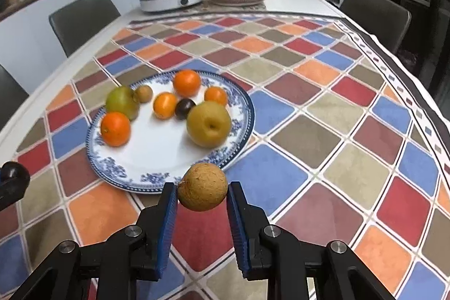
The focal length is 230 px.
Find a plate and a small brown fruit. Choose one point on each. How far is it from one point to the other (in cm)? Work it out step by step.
Plate: pixel (158, 154), depth ≈ 25.0 cm
Small brown fruit: pixel (203, 187), depth ≈ 10.9 cm
Offset across the image ≈ 4.9 cm
Depth offset = 25.0 - 10.9 = 14.1 cm
Straight-line distance = √(offset across the image² + depth offset²) = √(4.9² + 14.1²) = 14.9 cm
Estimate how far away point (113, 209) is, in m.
0.206
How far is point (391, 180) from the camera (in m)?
0.179
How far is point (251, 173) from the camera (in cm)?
22.0
